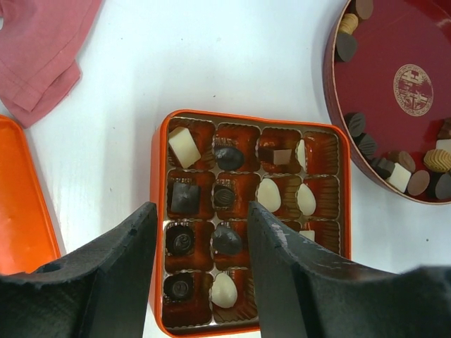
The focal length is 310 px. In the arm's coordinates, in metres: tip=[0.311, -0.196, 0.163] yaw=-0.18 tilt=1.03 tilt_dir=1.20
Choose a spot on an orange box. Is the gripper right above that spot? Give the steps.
Orange box: pixel (189, 317)
Where the gripper would land: (155, 207)
Offset right in the picture: about 0.024 m
Offset up in the picture: about -0.090 m
Picture right, in the arm's axes = (cos(yaw), sin(yaw)) = (cos(-0.18), sin(-0.18)) = (0.984, -0.179)
Picture up, in the arm's axes = (-sin(yaw), cos(yaw)) = (0.179, 0.984)
Move = offset right * picture right + offset up * picture up = 0.024 * (0.984, -0.179) + (-0.090) * (0.179, 0.984) = (0.008, -0.093) m
Target = tip + move = (0.311, -0.196) + (0.008, -0.093) = (0.319, -0.289) m
Length of the move = sqrt(0.008^2 + (-0.093)^2) = 0.093 m
Lined up (within 0.02 m)? 0.093 >= 0.02, so no
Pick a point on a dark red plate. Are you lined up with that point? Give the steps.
Dark red plate: pixel (428, 45)
Where the gripper would land: (155, 207)
Offset right in the picture: about 0.368 m
Offset up in the picture: about 0.217 m
Picture right, in the arm's axes = (cos(yaw), sin(yaw)) = (cos(-0.18), sin(-0.18)) = (0.984, -0.179)
Picture up, in the arm's axes = (-sin(yaw), cos(yaw)) = (0.179, 0.984)
Move = offset right * picture right + offset up * picture up = 0.368 * (0.984, -0.179) + 0.217 * (0.179, 0.984) = (0.401, 0.148) m
Target = tip + move = (0.311, -0.196) + (0.401, 0.148) = (0.712, -0.048) m
Length of the move = sqrt(0.401^2 + 0.148^2) = 0.427 m
Lined up (within 0.02 m)? 0.427 >= 0.02, so no
